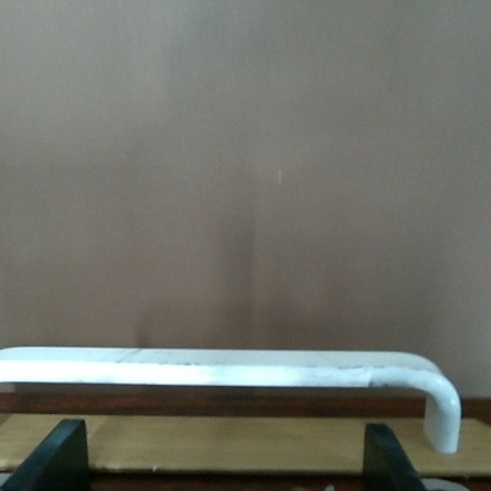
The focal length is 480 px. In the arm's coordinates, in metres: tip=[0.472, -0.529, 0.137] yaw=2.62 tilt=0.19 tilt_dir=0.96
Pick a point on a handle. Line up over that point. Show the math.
Handle: at (18, 364)
Where the gripper would land: (224, 448)
Error right in the image ≈ -0.077 m
Error up in the image ≈ 0.024 m
Image right, in the arm's axes = (cos(yaw), sin(yaw)) = (cos(2.62), sin(2.62)) = (-0.867, 0.498)
Image up, in the arm's axes = (-sin(yaw), cos(yaw)) = (-0.498, -0.867)
Move = error right × image right + error up × image up = -0.077 × (-0.867, 0.498) + 0.024 × (-0.498, -0.867) = (0.055, -0.059) m
Target = tip + move = (0.472, -0.529) + (0.055, -0.059) = (0.527, -0.588) m
Length of the move = √(0.055² + (-0.059)²) = 0.081 m
Lined up to begin with (within 0.02 m)? 0.081 ≥ 0.02, so no
